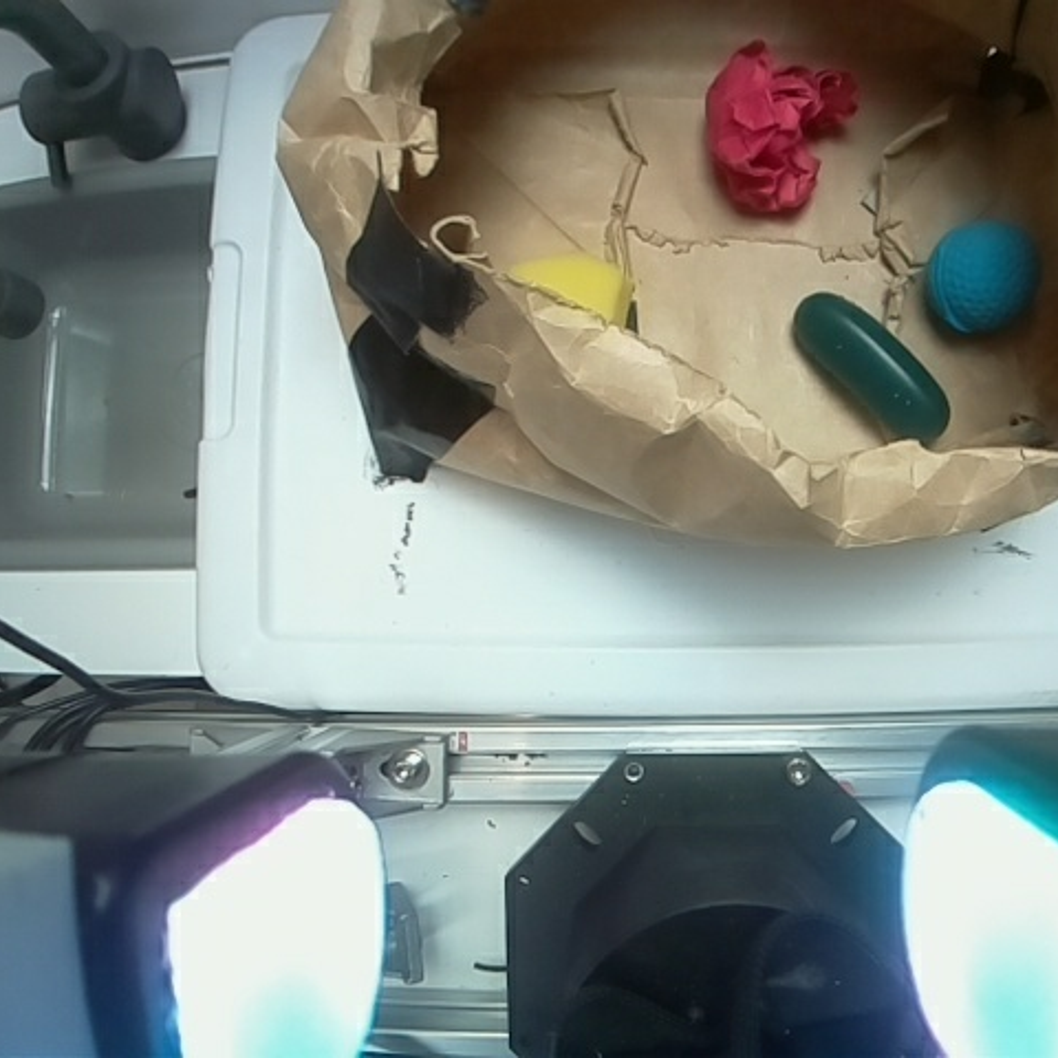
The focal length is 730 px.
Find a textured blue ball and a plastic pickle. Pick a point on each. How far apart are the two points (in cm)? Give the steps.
Textured blue ball: at (981, 274), depth: about 25.7 cm
Plastic pickle: at (871, 366), depth: about 26.5 cm
Gap across the image: about 5.0 cm
Depth gap = 26.5 - 25.7 = 0.8 cm
Distance = sqrt(gap across the image^2 + depth gap^2) = sqrt(5.0^2 + 0.8^2) = 5.1 cm
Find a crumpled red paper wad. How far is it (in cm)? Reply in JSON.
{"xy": [772, 122], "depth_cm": 25.1}
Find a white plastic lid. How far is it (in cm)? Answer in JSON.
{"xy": [702, 607], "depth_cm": 28.4}
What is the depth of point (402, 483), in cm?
28.8
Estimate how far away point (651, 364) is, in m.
0.18
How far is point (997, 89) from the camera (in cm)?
27.5
